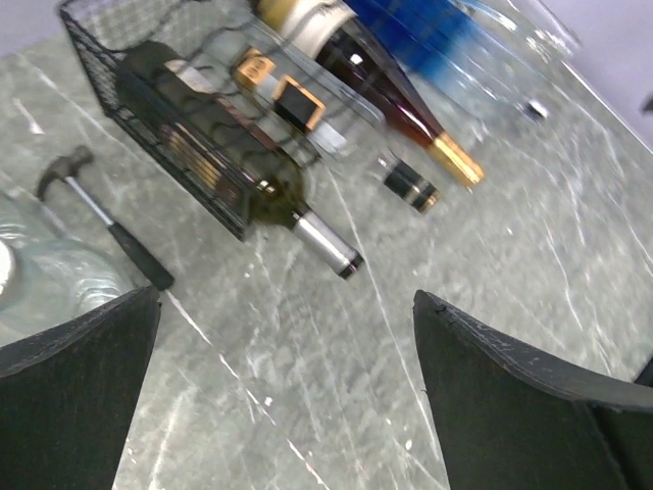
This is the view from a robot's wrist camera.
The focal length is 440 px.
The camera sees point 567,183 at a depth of 566 mm.
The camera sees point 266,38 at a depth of 436 mm.
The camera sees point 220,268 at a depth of 433 mm.
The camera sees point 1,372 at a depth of 74 mm.
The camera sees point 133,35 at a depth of 478 mm.
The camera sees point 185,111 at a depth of 386 mm.
